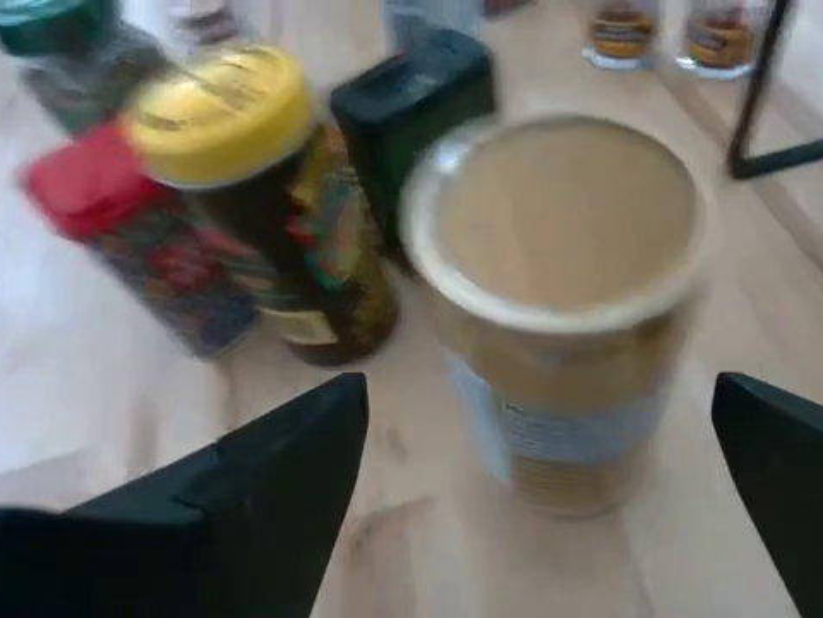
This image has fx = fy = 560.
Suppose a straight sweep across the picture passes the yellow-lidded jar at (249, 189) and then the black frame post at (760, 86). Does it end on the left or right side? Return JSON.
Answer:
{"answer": "right"}
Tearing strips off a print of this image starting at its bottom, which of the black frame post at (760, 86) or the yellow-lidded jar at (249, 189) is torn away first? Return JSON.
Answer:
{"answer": "the yellow-lidded jar"}
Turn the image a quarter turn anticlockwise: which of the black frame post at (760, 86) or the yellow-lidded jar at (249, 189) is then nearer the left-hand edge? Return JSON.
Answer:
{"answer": "the black frame post"}
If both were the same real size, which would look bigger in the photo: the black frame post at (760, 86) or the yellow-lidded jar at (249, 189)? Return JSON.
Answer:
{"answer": "the yellow-lidded jar"}
